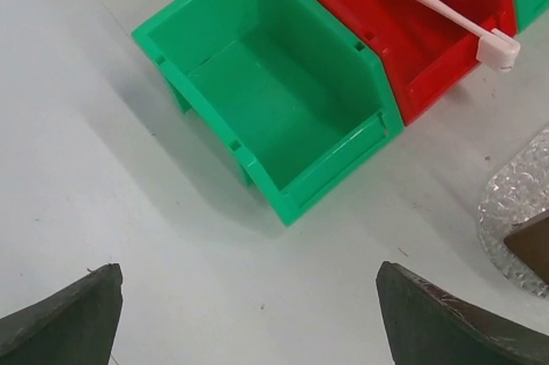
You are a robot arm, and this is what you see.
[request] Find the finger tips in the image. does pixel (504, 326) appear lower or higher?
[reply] Lower.
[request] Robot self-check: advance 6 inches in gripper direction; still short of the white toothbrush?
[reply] Yes.
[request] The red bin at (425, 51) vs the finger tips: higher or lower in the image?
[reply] Higher.
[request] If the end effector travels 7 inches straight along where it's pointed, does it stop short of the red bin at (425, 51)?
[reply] Yes.
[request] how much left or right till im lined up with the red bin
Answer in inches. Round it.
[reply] 6 inches right.
